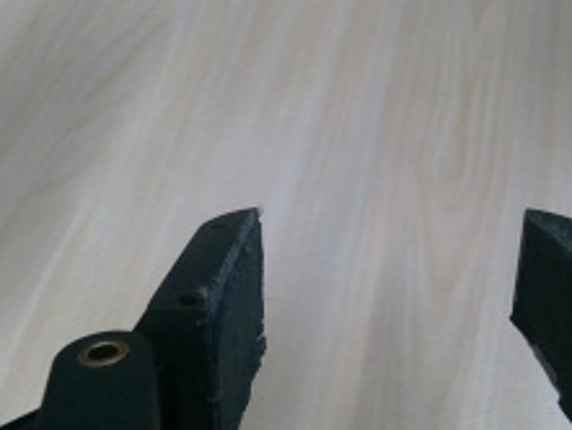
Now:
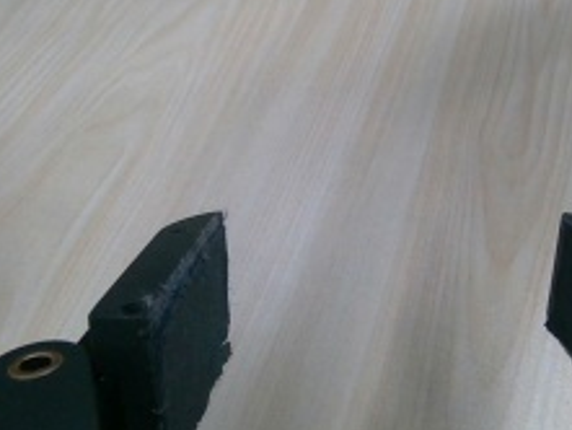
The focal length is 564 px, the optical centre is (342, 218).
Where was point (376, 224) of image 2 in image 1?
[322, 262]
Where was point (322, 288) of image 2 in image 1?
[274, 331]
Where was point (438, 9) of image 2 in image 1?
[373, 33]
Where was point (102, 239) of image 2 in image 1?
[63, 301]
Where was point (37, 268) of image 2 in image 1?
[4, 335]
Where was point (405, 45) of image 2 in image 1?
[342, 75]
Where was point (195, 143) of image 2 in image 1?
[146, 195]
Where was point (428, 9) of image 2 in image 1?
[363, 34]
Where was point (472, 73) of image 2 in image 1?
[407, 99]
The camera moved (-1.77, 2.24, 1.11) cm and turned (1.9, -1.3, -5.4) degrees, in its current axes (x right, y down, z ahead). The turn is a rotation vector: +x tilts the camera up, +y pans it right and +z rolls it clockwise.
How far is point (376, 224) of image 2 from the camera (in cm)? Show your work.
Same point in image 1: (322, 262)
Lens distortion: small
With the camera's turn undone = (322, 262) rotated by (-1.9, 1.3, 5.4) degrees = (330, 279)
Parallax in y = 279 − 224 = 55 px
Pixels from centre = 279 − 218 = 61 px
Depth = (focal length × move down − pixels from centre × move ahead) ÷ parallax = (564 × 2.24 − 61 × 1.11) ÷ 55 = (1263.36 − 67.71) ÷ 55 = 1195.65 ÷ 55 = 21.7 cm
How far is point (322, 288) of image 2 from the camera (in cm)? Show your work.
Same point in image 1: (274, 331)
Lens distortion: small
With the camera's turn undone = (274, 331) rotated by (-1.9, 1.3, 5.4) degrees = (275, 344)
Parallax in y = 344 − 288 = 56 px
Pixels from centre = 344 − 218 = 126 px
Depth = (focal length × move down − pixels from centre × move ahead) ÷ parallax = (564 × 2.24 − 126 × 1.11) ÷ 56 = (1263.36 − 139.86) ÷ 56 = 1123.5 ÷ 56 = 20.1 cm
